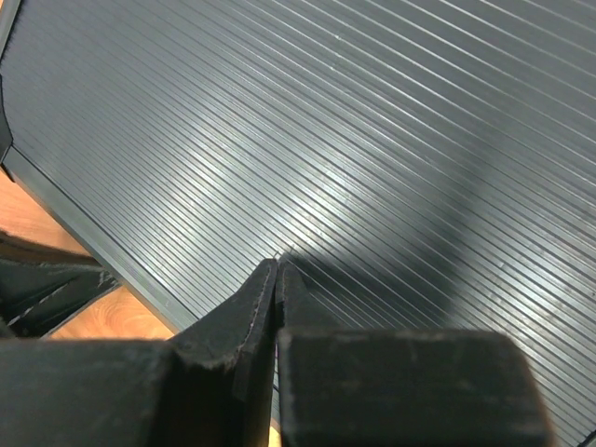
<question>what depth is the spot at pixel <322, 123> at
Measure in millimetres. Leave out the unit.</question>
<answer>142</answer>
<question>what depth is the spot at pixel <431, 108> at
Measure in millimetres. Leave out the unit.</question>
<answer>127</answer>
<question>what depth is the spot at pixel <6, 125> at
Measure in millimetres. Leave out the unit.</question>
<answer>198</answer>
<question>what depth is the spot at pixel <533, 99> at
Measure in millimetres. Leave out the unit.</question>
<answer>117</answer>
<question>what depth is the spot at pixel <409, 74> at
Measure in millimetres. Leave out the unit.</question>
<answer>129</answer>
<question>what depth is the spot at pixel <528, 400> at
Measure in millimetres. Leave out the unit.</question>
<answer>33</answer>
